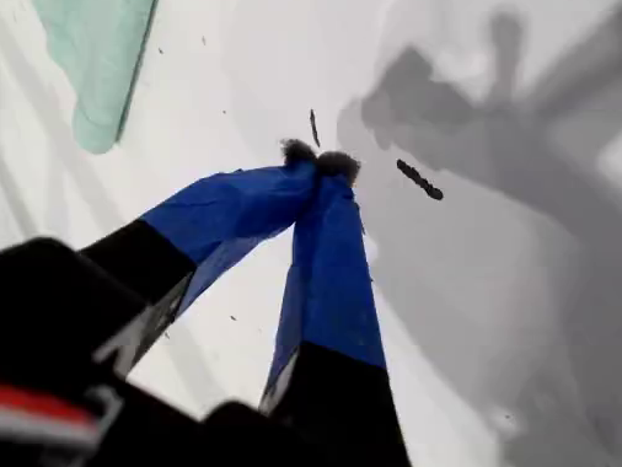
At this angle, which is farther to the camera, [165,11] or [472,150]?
[165,11]

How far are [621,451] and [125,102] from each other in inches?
10.14

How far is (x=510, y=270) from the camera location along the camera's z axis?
165 millimetres

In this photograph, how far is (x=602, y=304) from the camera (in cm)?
14.9

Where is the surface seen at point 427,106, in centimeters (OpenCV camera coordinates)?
(3.3, -3.6, 17.1)

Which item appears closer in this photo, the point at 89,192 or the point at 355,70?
the point at 355,70

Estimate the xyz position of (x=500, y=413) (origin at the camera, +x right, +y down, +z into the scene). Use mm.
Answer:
(56, 53, 181)

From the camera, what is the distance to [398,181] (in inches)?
7.32

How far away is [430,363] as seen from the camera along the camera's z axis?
0.196m

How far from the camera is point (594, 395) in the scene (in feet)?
0.515

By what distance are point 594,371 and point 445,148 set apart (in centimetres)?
7.0

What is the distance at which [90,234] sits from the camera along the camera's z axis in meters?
0.385

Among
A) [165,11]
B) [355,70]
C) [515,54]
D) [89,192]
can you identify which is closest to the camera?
[515,54]

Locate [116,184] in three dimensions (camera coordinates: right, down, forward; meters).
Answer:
(-0.109, -0.027, 0.338)

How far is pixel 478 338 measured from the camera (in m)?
0.179

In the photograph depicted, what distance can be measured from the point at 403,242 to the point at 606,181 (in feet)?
0.214

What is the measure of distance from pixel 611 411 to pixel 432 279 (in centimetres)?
5.8

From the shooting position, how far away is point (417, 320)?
0.196 meters

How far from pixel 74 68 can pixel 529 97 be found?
0.255 metres

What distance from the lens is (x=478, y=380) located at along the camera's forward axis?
0.601 ft

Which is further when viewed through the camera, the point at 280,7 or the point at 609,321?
the point at 280,7

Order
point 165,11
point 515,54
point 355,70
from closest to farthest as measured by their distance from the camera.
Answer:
point 515,54, point 355,70, point 165,11

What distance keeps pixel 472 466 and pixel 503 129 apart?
0.108m
